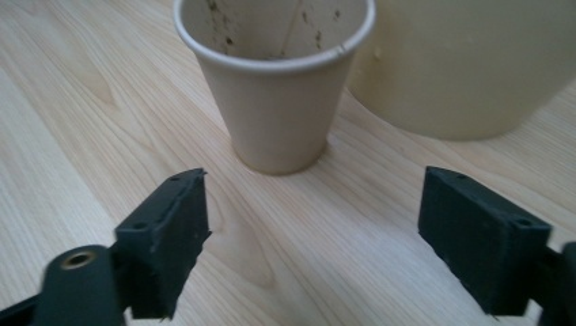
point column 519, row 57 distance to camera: 12.4 centimeters
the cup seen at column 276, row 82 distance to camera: 10.3 centimeters
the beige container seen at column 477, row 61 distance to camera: 13.0 centimeters
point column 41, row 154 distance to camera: 17.1 centimeters
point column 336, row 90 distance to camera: 12.3 centimeters
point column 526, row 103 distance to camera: 15.1 centimeters
